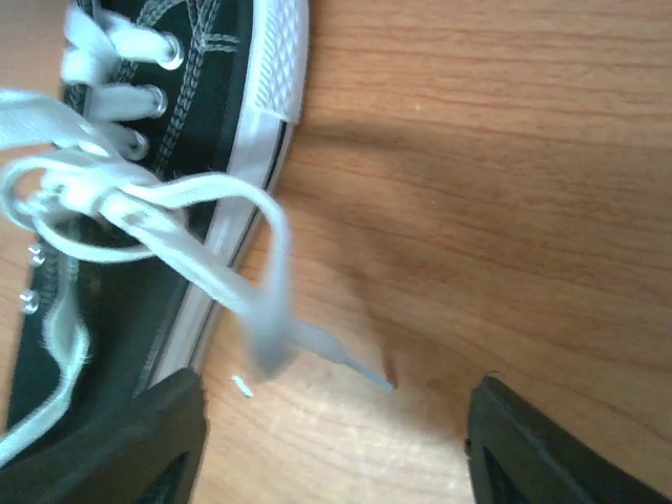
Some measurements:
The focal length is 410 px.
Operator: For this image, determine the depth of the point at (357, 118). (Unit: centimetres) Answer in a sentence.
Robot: I'd estimate 13.1 centimeters.
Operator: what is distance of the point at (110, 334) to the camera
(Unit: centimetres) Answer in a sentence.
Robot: It's roughly 13.3 centimeters from the lens.
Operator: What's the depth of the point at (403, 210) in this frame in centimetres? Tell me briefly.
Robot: Maybe 12.3 centimeters.
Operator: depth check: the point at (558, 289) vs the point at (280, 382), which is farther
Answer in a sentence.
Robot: The point at (280, 382) sits farther back.
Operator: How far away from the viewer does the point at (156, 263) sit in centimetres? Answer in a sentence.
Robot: That's 12.9 centimeters.
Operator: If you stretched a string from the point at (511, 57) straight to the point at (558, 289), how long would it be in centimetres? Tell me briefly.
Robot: Approximately 6.4 centimeters.
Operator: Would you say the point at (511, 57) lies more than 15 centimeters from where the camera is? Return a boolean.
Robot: false
